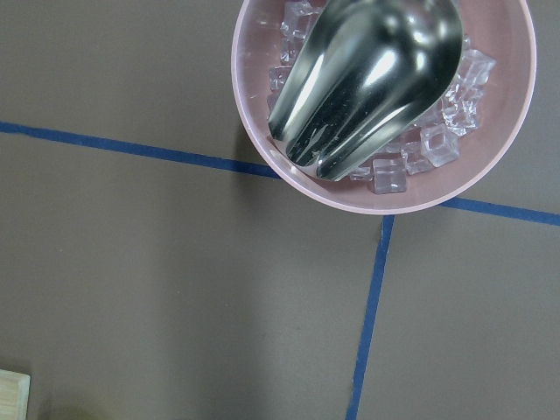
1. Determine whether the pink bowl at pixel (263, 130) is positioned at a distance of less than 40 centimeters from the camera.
Yes
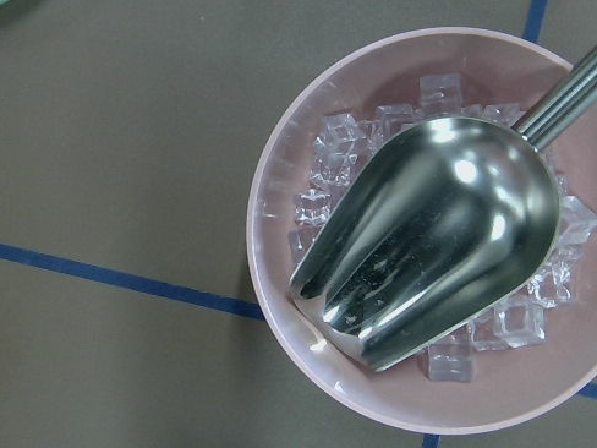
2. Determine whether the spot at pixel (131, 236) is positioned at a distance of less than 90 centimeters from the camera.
Yes
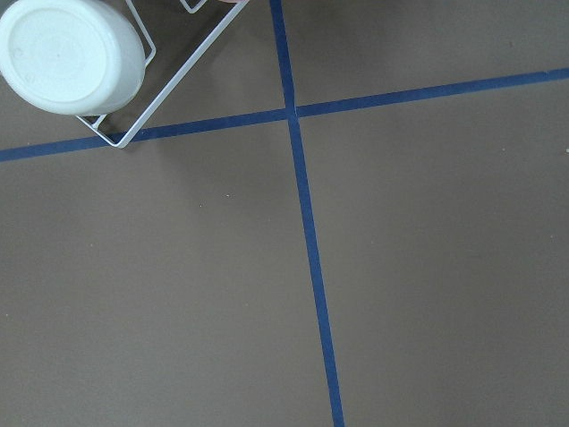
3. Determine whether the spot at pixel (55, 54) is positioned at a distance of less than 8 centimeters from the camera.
No
